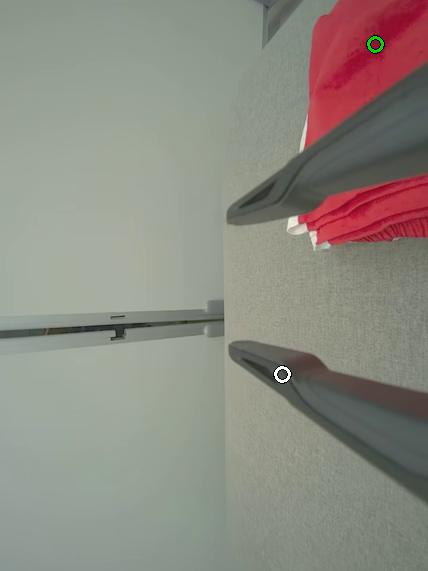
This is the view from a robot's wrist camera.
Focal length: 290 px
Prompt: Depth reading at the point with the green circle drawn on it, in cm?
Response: about 19.9 cm

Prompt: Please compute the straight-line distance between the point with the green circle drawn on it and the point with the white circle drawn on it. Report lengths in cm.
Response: about 24.1 cm

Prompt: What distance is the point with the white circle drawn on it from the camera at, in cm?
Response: about 8.1 cm

